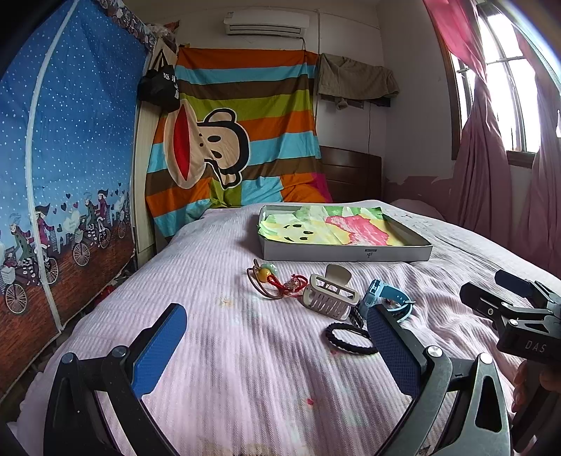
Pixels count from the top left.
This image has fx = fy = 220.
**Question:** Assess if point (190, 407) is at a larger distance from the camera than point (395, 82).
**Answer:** No.

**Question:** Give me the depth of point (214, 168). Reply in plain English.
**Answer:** Judging by eye, point (214, 168) is 1.35 m from the camera.

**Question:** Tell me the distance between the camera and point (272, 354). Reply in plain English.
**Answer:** Along the camera's viewing axis, point (272, 354) is 0.16 m out.

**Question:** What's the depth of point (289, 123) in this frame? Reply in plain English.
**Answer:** Looking through the camera, point (289, 123) is about 1.51 m away.

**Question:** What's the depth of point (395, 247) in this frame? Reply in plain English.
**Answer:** In this image, the depth of point (395, 247) is roughly 0.35 m.

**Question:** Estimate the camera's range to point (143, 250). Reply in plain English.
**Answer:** From the lens, point (143, 250) is about 1.28 m away.

